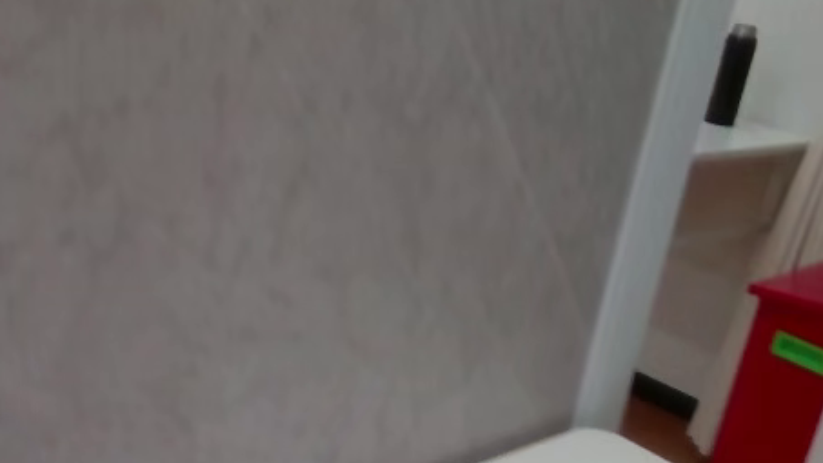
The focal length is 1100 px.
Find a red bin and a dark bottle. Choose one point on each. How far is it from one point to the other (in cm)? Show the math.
Red bin: pixel (807, 307), depth ≈ 192.8 cm
Dark bottle: pixel (743, 39), depth ≈ 236.6 cm
Offset across the image ≈ 58.8 cm
Depth offset = 236.6 − 192.8 = 43.8 cm
Total distance = √(offset across the image² + depth offset²) = √(58.8² + 43.8²) = 73.3 cm
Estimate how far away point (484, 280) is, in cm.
72.1
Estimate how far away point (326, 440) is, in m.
0.669
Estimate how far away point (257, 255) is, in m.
0.569
